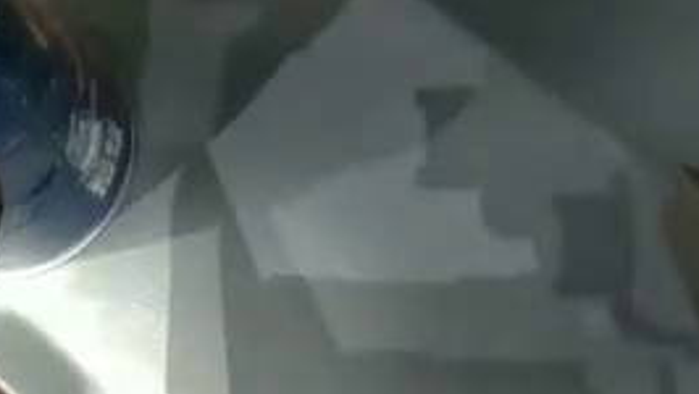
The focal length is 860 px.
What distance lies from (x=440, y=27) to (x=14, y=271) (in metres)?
0.129

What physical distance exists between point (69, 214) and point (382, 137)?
0.270ft

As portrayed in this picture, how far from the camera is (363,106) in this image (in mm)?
228

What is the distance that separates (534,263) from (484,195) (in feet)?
0.070

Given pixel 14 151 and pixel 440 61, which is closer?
pixel 14 151

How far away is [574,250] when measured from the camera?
0.730 ft

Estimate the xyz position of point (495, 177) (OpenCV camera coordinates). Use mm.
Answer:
(37, -5, 226)

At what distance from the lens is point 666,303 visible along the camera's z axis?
0.220 meters

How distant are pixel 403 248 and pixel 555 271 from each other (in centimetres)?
3.9

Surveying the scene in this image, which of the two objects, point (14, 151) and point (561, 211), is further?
point (561, 211)

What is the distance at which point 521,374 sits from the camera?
0.704 ft

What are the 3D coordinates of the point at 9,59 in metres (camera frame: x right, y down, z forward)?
(-0.057, -0.023, 0.140)

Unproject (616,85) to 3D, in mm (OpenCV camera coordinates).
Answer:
(70, -29, 234)

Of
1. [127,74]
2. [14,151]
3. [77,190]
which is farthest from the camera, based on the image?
[127,74]

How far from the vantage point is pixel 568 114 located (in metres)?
0.231

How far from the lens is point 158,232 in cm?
21.8

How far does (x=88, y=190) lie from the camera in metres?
0.195

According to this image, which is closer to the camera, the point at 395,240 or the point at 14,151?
the point at 14,151

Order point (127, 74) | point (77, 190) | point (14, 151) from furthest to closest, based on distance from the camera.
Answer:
point (127, 74), point (77, 190), point (14, 151)

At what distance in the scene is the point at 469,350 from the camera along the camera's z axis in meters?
0.215

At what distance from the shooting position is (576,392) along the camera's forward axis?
0.214 m

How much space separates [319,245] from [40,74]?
0.088 meters

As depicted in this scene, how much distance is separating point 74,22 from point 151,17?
2.1 cm
